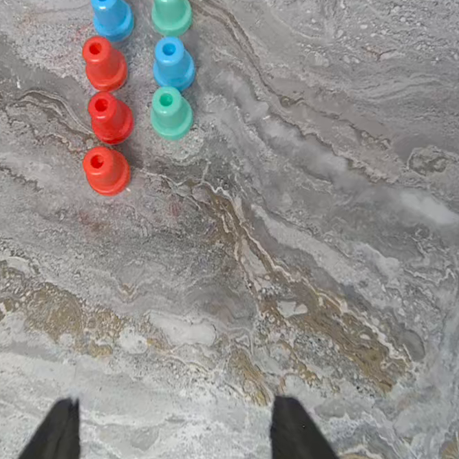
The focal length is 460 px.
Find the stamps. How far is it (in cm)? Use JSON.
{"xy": [111, 118], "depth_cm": 26.5}
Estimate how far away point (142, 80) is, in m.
0.302
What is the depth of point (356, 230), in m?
0.268
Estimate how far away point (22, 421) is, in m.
0.261
